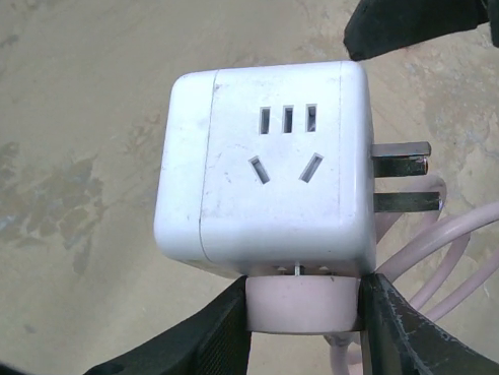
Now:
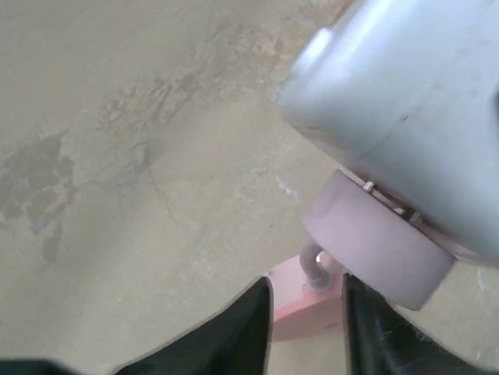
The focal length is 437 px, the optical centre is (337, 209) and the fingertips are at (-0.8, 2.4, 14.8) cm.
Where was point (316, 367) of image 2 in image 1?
[325, 369]
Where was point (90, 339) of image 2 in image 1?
[116, 346]
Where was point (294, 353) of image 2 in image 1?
[303, 355]
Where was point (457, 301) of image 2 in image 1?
[464, 308]
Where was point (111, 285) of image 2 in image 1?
[135, 295]
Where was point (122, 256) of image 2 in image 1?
[146, 268]
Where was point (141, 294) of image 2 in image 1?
[163, 303]
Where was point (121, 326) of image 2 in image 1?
[144, 333]
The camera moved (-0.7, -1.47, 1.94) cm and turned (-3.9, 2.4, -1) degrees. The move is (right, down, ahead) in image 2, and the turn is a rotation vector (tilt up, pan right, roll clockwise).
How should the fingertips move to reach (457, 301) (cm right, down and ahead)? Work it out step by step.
In image 1: (464, 308)
Lens distortion: small
With the camera's turn undone = (464, 308) rotated by (3.9, -2.4, 1) degrees = (441, 278)
Disparity in y = 278 - 301 = -23 px
Pixels from centre = 278 - 209 = 69 px
Depth = (focal length × move down - pixels from centre × move ahead) / disparity = (437 × (-1.47) - 69 × 1.94) / (-23) = (-642.39 - 133.86) / (-23) = -776.25 / (-23) = 33.8 cm
Right of the camera = (x - centre x) × depth / focal length = (457 - 337) × 33.8 / 437 = 9.3 cm
Down from the camera = (y - centre y) × depth / focal length = (301 - 209) × 33.8 / 437 = 7.1 cm
From the fingertips = (right, down, depth) - fingertips = (9.3, 7.1, 33.8) - (-0.8, 2.4, 14.8) = (10.1, 4.7, 19.0) cm
Would closing now pinch that exact spot? no
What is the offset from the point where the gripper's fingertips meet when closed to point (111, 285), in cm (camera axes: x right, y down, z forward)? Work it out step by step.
In image 1: (135, 295)
Lens distortion: small
With the camera's turn undone = (135, 295) rotated by (3.9, -2.4, 1) degrees = (113, 262)
Disparity in y = 262 - 285 = -23 px
Pixels from centre = 262 - 209 = 53 px
Depth = (focal length × move down - pixels from centre × move ahead) / disparity = (437 × (-1.47) - 53 × 1.94) / (-23) = (-642.39 - 102.82) / (-23) = -745.21 / (-23) = 32.4 cm
Right of the camera ≈ -16.9 cm
Down from the camera ≈ 5.7 cm
From the fingertips = (right, down, depth) - fingertips = (-16.9, 5.7, 32.4) - (-0.8, 2.4, 14.8) = (-16.1, 3.3, 17.6) cm
Would closing now pinch that exact spot? no
